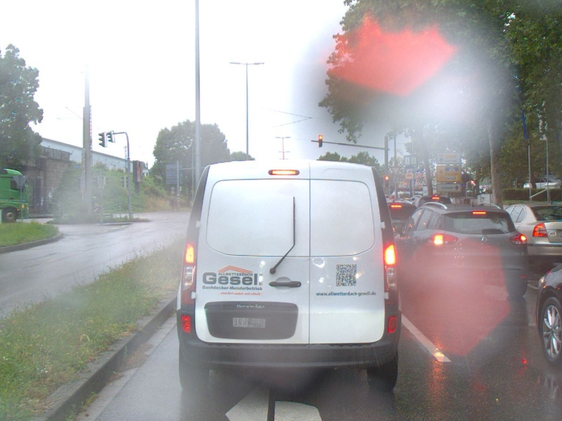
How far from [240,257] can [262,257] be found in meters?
0.16

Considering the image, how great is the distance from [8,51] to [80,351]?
28.0 meters

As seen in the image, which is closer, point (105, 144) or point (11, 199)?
point (11, 199)

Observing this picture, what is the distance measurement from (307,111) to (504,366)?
7.19 meters

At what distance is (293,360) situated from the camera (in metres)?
5.40

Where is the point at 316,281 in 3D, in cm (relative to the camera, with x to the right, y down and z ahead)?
(26, 49, 546)

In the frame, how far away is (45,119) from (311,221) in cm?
2991

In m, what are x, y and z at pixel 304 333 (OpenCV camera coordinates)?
(0.18, 0.86, 5.45)

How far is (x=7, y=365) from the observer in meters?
5.64

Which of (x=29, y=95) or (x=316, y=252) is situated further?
(x=29, y=95)

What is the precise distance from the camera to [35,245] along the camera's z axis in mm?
28847

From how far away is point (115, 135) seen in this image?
5830 cm

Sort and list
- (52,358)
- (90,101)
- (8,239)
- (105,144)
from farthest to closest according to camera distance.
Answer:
(105,144) > (90,101) > (8,239) > (52,358)

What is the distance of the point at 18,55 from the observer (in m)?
31.9

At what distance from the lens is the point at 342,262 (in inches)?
216

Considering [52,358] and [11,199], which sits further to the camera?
[11,199]

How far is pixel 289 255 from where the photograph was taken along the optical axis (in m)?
5.46

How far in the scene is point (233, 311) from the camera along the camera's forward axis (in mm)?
5487

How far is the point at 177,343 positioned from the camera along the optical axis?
5.46 m

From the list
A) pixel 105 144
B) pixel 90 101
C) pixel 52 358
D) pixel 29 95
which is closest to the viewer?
pixel 52 358

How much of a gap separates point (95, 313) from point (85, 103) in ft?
153

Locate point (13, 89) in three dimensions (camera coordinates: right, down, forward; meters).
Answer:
(-11.34, -4.92, 31.80)

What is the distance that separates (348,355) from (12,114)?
29576 mm
